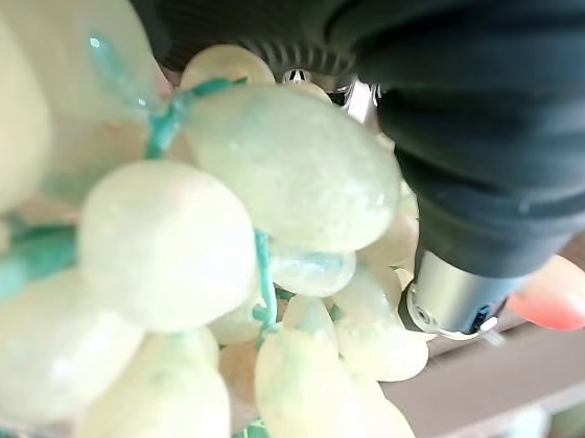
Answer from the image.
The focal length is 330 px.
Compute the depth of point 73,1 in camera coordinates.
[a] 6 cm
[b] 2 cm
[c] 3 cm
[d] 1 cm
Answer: a
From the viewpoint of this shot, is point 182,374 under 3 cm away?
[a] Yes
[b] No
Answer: b
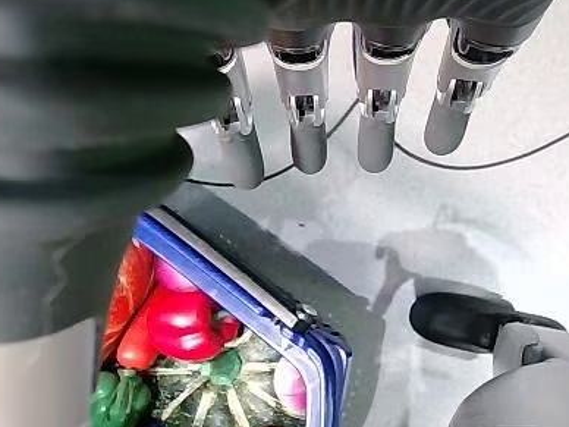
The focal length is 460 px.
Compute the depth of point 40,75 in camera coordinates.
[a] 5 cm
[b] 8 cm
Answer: a
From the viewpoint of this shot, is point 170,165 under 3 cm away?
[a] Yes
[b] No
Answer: b
